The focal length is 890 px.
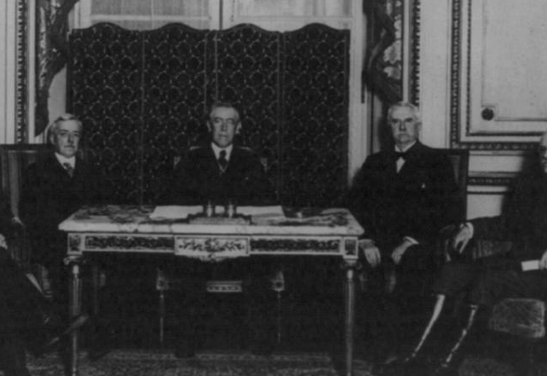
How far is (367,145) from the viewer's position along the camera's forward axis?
17.2ft

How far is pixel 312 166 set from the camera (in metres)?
4.97

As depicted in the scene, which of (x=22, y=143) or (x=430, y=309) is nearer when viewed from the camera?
(x=430, y=309)

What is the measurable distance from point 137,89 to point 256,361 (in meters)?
1.76

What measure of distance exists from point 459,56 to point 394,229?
3.94ft

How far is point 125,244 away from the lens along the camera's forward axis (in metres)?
3.51

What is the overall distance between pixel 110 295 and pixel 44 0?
1698 mm

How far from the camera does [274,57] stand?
495cm

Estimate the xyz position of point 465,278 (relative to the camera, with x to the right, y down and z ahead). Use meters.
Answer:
(0.81, 0.38, 3.72)

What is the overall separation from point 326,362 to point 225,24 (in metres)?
2.19

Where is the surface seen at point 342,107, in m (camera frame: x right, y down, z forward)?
(0.39, -0.45, 4.97)

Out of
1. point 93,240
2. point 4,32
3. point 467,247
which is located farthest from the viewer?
point 4,32

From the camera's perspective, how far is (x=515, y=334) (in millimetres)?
3628

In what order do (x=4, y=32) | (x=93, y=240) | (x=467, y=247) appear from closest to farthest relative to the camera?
(x=93, y=240) < (x=467, y=247) < (x=4, y=32)

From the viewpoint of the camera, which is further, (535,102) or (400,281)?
(535,102)

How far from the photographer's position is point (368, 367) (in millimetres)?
3921

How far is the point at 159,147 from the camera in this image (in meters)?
4.97

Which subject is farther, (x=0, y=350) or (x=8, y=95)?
(x=8, y=95)

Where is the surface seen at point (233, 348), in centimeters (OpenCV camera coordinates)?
(-19, 76, 421)

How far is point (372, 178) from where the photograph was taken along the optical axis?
181 inches

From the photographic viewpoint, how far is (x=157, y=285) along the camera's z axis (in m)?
4.15

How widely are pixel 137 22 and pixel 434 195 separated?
2017 millimetres

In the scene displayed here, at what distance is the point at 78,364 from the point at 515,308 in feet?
6.06
